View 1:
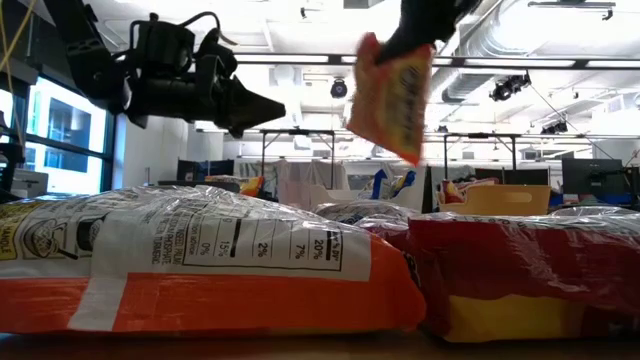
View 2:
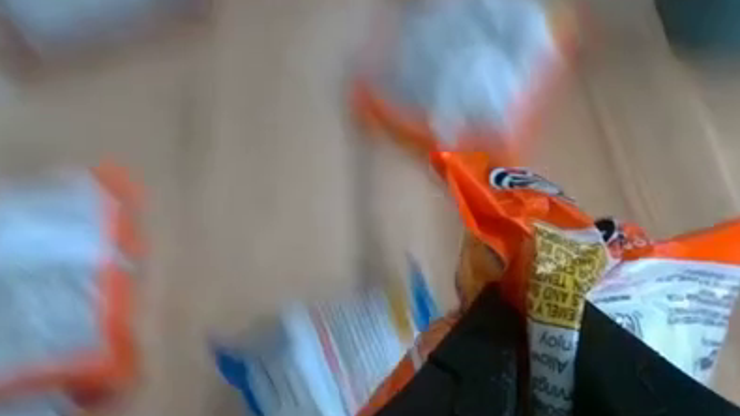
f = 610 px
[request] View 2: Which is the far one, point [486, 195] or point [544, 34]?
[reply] That's point [544, 34].
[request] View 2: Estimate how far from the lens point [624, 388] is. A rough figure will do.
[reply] I'd say 6 cm.
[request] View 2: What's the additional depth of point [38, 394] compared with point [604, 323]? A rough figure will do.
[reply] Approximately 22 cm.
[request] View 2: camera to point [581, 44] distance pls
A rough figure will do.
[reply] About 39 cm.
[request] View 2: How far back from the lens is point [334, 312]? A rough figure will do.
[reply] Somewhere near 28 cm.
